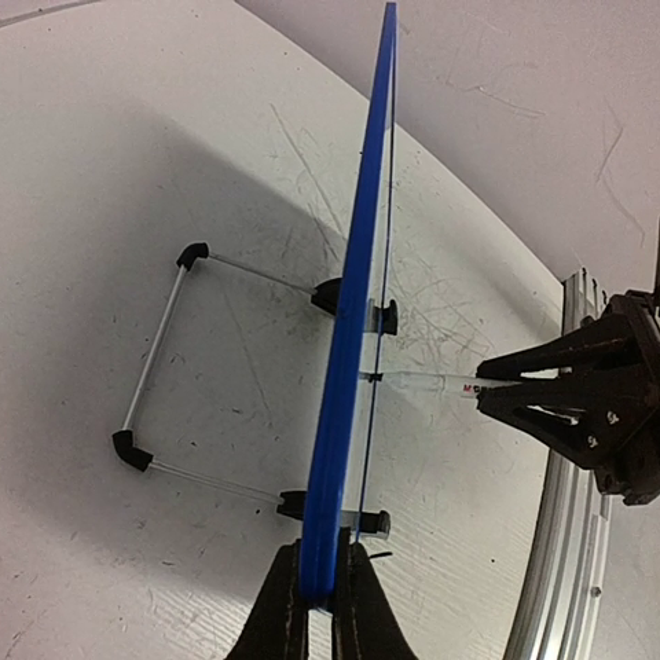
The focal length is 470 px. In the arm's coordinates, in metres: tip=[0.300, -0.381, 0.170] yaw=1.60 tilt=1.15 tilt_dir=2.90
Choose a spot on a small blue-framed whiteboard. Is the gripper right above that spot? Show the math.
Small blue-framed whiteboard: at (347, 399)
Where the gripper would land: (167, 582)
Error right in the image ~ -0.013 m, ignoring height (the point only appears right of the landing spot because of the viewpoint)
Error up in the image ~ 0.023 m
Image right, in the arm's axes = (cos(yaw), sin(yaw)) = (cos(1.60), sin(1.60)) = (-0.029, 1.000)
Image up, in the arm's axes = (-sin(yaw), cos(yaw)) = (-1.000, -0.029)
Move = error right * image right + error up * image up = -0.013 * (-0.029, 1.000) + 0.023 * (-1.000, -0.029) = (-0.023, -0.014) m
Goal = tip + move = (0.300, -0.381) + (-0.023, -0.014) = (0.277, -0.395) m
Length of the move = sqrt((-0.023)**2 + (-0.014)**2) = 0.027 m
Lined up (within 0.02 m)? 0.027 >= 0.02, so no
